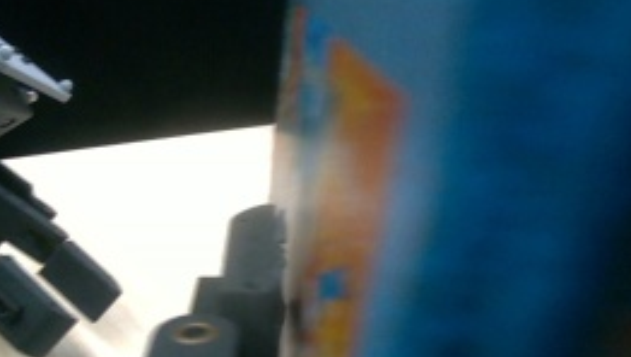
Q1. How far apart are the spot at x=193, y=213 and the spot at x=217, y=22 in real space, point to point in millimetres?
A1. 847

Q2. How far from the spot at x=191, y=39 is the spot at x=124, y=13 in millimetres?
A2. 159

Q3. i need the depth for the spot at x=193, y=213
Use millimetres.
A3. 446

Q4. Which is farther out, the spot at x=124, y=13 or the spot at x=205, y=206?
A4. spot at x=124, y=13

Q5. How far is it from the spot at x=114, y=1 over to the spot at x=27, y=10 in millimetres?
A5. 167

Q6. Let me know the depth of the spot at x=191, y=39. Use millimetres.
A6. 1176

